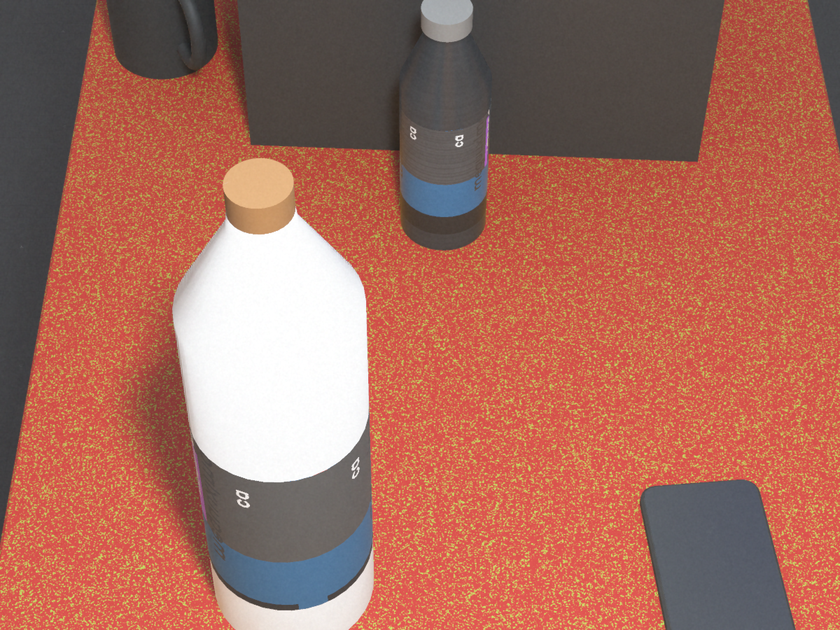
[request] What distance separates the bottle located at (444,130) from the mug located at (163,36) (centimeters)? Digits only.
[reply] 25.7
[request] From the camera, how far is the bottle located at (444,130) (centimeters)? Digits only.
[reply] 108.9
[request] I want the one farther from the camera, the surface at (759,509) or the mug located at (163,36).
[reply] mug located at (163,36)
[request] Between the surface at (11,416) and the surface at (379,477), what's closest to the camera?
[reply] surface at (379,477)
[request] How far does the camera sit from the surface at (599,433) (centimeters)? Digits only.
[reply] 107.5
